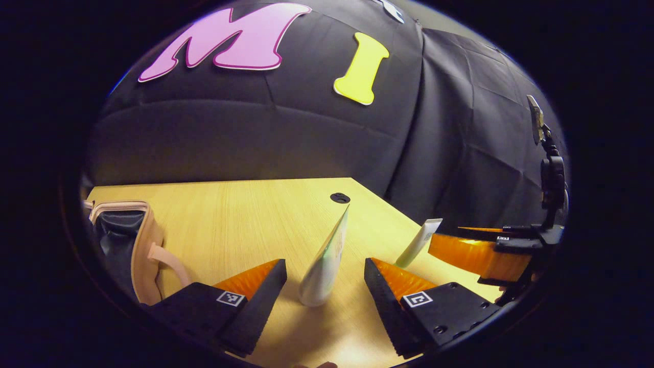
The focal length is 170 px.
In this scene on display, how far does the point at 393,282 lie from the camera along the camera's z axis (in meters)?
0.094

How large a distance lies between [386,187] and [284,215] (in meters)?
0.489

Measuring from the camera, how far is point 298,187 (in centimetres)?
44.2

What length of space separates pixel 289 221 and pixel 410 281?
0.886 ft

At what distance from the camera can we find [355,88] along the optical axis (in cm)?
34.6

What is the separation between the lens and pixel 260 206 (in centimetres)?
33.9

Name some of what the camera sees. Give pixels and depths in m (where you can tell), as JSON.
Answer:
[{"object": "table", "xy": [245, 215], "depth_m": 0.301}, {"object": "upright green-white tube", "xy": [325, 266]}, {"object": "opened suitcase", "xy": [138, 246]}]

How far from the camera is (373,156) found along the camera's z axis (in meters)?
0.527

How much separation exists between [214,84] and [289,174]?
32.9 centimetres

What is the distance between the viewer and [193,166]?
11.64 inches

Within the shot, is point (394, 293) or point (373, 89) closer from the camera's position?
point (394, 293)

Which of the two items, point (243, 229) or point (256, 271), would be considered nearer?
point (256, 271)

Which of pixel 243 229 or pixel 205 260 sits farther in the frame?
pixel 243 229

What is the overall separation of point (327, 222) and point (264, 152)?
0.236 metres

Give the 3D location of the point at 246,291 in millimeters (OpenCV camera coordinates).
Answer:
(-54, 79, 79)

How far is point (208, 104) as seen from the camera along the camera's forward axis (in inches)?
9.09

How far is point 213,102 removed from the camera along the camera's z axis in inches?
9.19

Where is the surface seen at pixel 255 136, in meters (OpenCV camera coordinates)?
(-0.158, -0.129, 0.326)
